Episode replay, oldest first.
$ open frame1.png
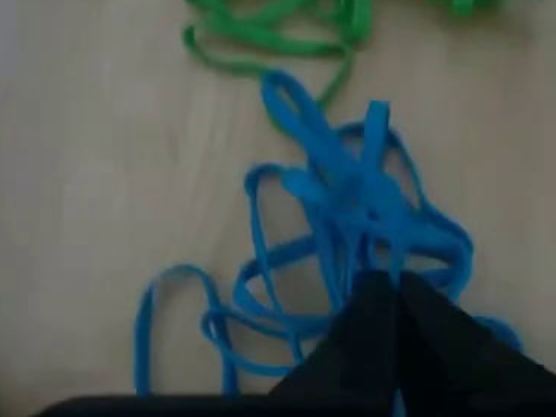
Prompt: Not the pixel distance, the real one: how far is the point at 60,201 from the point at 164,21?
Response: 8.3 cm

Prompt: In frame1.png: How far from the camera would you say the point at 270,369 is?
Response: 16.2 cm

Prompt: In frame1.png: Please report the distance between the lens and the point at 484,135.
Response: 16.3 cm

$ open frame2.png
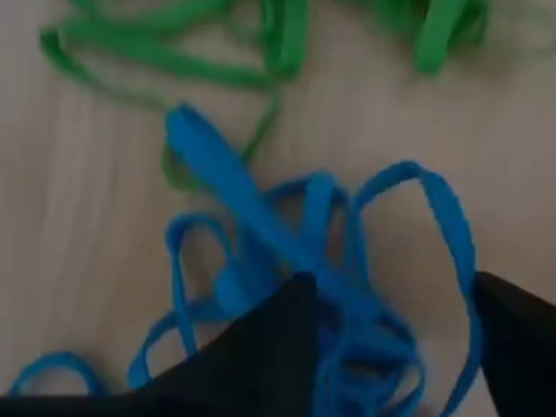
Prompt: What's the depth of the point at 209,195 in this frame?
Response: 14.4 cm

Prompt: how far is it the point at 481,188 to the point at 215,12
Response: 9.1 cm

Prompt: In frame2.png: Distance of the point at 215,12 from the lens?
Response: 13.9 cm

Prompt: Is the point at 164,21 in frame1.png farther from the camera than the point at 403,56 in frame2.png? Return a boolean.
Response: true

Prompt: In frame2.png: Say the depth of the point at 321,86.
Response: 14.0 cm

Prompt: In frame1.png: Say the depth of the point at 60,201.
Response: 20.0 cm

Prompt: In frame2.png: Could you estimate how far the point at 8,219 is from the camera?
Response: 15.3 cm

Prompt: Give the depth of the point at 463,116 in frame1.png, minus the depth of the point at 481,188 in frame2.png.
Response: 3.2 cm

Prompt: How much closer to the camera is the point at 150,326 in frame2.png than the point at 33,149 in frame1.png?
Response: 6.1 cm

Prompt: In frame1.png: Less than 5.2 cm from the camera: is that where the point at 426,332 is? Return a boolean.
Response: false

